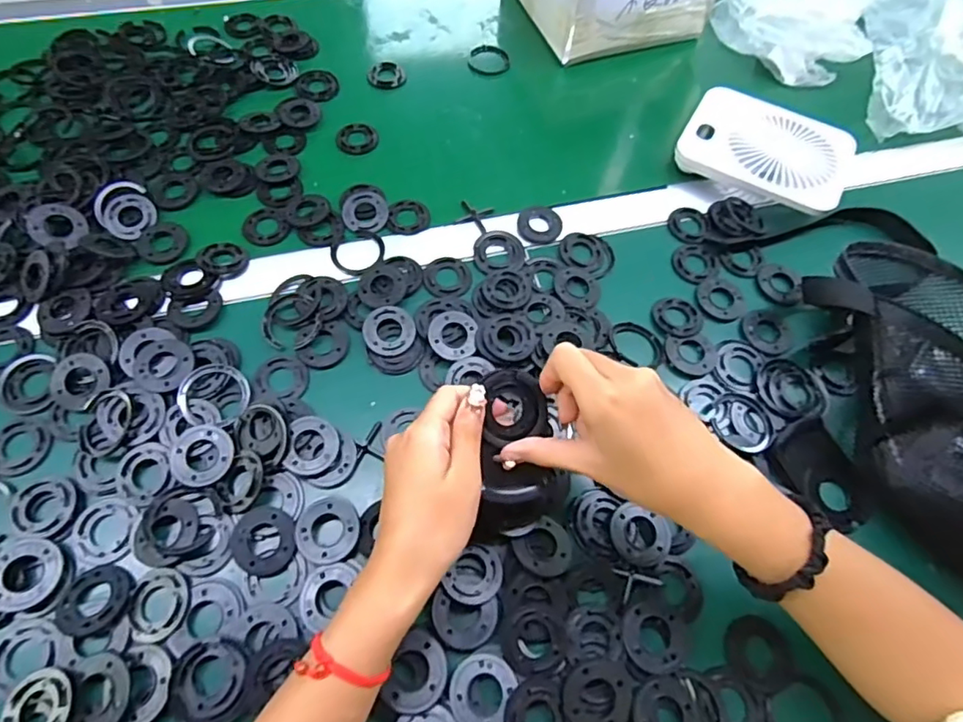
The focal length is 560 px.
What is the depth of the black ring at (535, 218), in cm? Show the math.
Edges: (516, 226), (562, 226)
Physical size ≈ 4.5 cm
Size in the image = 562 - 516 = 46 px
Depth = focal length * physical size / size in the image = 560 * 4.5 / 46 = 54.8 cm
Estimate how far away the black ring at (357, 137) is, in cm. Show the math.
Edges: (335, 139), (378, 139)
Physical size ≈ 4.7 cm
Size in the image = 378 - 335 = 43 px
Depth = focal length * physical size / size in the image = 560 * 4.7 / 43 = 61.2 cm
